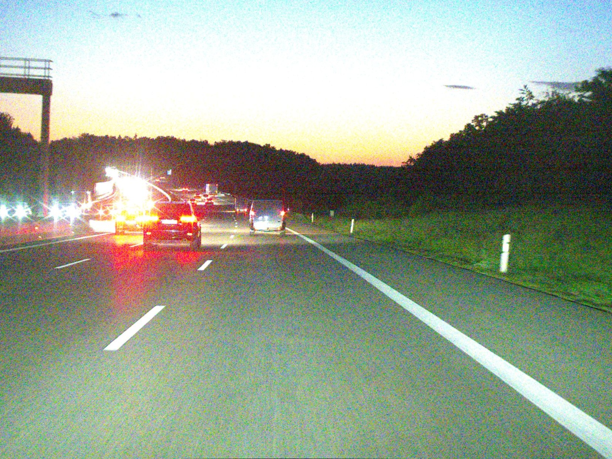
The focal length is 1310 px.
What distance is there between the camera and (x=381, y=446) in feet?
27.6

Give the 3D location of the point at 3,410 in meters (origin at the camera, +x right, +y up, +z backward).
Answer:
(-2.20, -1.31, -9.52)

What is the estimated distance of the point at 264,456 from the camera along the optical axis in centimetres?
801

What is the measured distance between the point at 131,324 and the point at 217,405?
21.5 feet

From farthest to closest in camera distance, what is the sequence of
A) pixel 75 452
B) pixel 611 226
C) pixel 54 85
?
pixel 54 85, pixel 611 226, pixel 75 452

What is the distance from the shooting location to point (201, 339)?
14.7 m

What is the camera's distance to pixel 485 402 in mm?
10286

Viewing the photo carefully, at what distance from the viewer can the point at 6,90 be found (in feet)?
217

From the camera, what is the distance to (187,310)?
18910mm

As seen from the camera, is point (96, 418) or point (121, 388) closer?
point (96, 418)

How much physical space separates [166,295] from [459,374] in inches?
416

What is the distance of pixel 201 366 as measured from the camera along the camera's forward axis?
12.3 m

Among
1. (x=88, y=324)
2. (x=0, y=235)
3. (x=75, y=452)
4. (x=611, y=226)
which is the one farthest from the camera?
(x=0, y=235)

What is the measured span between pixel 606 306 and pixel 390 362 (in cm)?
905

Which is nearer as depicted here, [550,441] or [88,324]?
[550,441]

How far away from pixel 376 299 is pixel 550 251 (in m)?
17.2

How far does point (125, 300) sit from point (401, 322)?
5258mm

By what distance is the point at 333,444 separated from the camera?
8.35 m

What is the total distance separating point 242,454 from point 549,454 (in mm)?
1943

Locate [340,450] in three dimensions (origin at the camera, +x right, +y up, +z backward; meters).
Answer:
(0.22, -1.36, -8.11)

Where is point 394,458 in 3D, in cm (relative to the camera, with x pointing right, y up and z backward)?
(53, -135, -781)

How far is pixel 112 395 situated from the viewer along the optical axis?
411 inches
